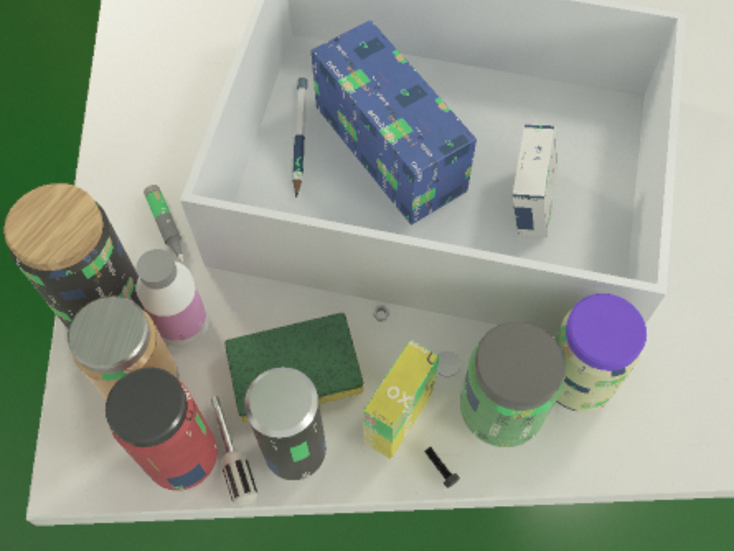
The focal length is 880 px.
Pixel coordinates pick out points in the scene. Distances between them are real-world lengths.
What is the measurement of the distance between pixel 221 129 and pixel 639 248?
390 mm

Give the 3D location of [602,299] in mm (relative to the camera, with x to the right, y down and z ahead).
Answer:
(187, 19, 695)

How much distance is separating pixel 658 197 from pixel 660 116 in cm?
10.4

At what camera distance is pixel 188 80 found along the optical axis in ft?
3.079

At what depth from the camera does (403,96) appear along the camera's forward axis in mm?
810

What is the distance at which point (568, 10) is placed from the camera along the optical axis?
2.755 feet

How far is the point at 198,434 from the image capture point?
26.60 inches

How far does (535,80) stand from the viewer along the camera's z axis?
93.2 centimetres

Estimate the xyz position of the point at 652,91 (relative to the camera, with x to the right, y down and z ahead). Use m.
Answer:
(0.289, -0.186, 0.878)

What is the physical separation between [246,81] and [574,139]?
337mm

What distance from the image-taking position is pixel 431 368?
27.44 inches

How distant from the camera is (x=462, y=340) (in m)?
0.802

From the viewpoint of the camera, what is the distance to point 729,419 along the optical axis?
30.19 inches

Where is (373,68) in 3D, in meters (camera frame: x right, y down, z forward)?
(0.007, -0.195, 0.825)

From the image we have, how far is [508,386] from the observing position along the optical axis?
667 millimetres
